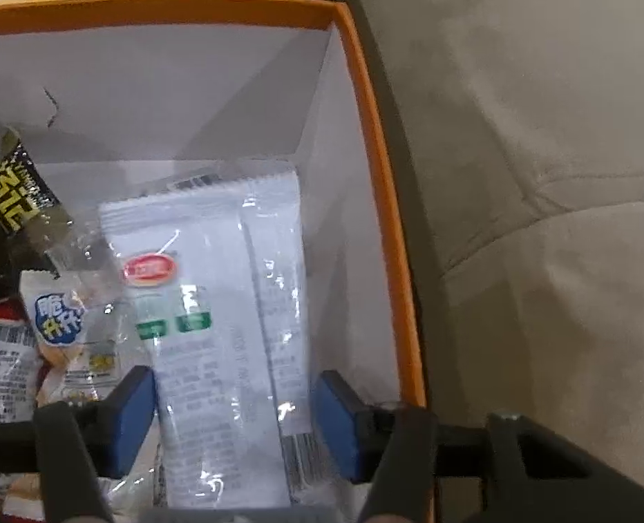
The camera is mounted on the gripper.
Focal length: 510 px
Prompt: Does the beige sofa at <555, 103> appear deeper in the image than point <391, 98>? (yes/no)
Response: No

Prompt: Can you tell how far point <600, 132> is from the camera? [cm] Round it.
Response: 40 cm

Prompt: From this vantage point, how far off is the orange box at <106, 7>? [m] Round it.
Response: 0.16 m

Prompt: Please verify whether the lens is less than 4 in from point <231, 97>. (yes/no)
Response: No

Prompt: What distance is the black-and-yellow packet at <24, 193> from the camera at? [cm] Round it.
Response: 20 cm

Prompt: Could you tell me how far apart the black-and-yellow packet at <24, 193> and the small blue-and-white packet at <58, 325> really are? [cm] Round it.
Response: 6 cm

